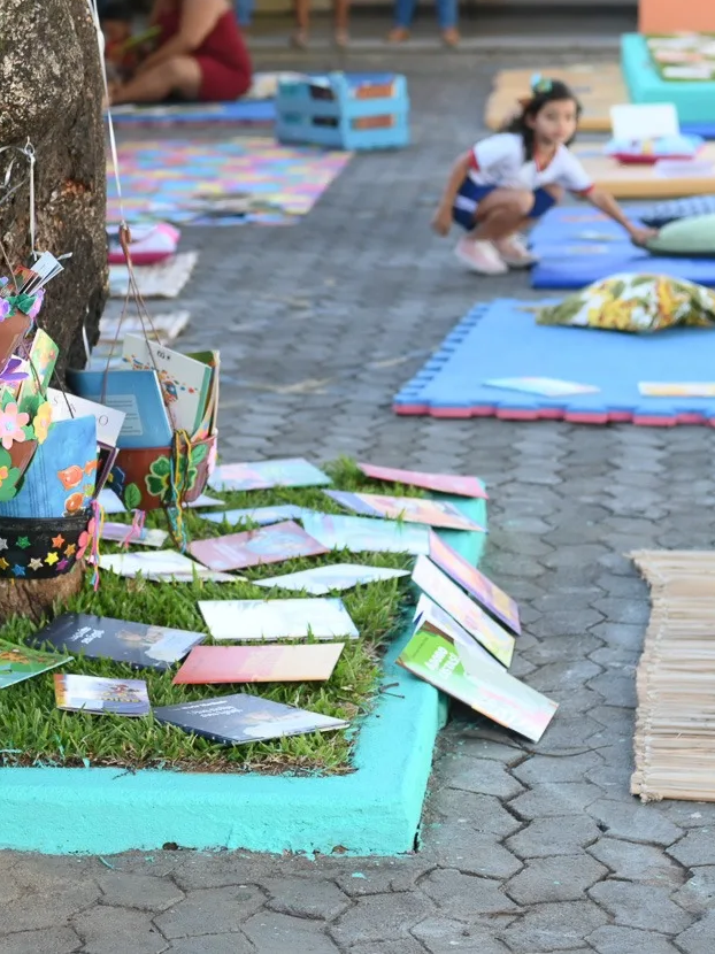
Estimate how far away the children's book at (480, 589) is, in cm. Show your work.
Edge pixels: (429, 543), (520, 623)
Physical size ≈ 28.1 cm
Size in the image = sqrt((520 - 429)^2 + (623 - 543)^2) = 121 px
Focal length ≈ 2050 px
Depth = focal length * physical size / size in the image = 2050 * 28.1 / 121 = 476.1 cm
